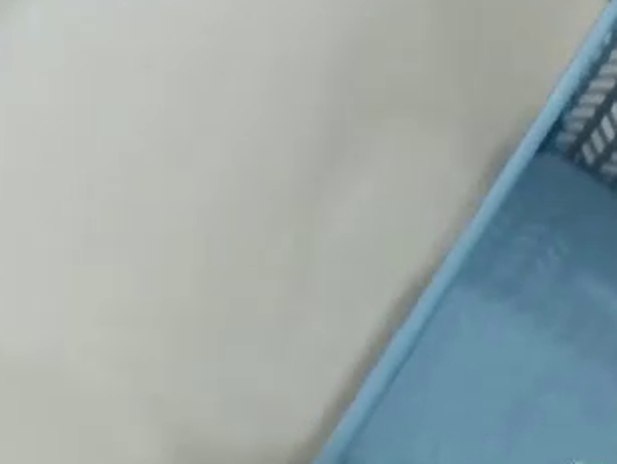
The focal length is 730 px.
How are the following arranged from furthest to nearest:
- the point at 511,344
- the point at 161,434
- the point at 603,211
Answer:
the point at 603,211 > the point at 511,344 > the point at 161,434

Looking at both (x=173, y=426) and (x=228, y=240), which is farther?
(x=228, y=240)

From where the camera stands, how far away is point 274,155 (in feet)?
1.25

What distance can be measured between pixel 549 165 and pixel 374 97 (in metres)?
0.10

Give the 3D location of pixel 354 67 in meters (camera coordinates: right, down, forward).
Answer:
(0.025, -0.093, 0.405)

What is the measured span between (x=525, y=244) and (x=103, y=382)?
223mm

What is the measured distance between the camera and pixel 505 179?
246 mm

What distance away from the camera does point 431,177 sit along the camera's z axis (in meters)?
0.38

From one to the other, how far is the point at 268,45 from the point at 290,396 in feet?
0.64

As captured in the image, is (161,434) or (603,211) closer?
(161,434)

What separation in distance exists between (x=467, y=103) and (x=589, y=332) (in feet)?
0.47

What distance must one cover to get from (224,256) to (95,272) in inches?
2.54

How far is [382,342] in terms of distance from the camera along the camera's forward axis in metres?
0.35

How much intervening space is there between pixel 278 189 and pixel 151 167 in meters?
0.07

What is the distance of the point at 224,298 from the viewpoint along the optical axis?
35.2 centimetres

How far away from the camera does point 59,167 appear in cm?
36.9

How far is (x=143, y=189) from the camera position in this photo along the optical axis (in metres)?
0.37

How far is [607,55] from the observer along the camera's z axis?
31.5cm

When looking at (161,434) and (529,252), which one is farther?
(529,252)

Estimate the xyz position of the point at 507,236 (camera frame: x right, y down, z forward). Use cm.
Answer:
(10.3, 0.1, 37.0)

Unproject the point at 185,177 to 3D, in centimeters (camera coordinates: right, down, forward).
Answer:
(-6.3, -2.8, 37.2)

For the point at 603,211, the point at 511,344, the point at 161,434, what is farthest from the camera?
the point at 603,211

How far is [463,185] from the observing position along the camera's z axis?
384 mm
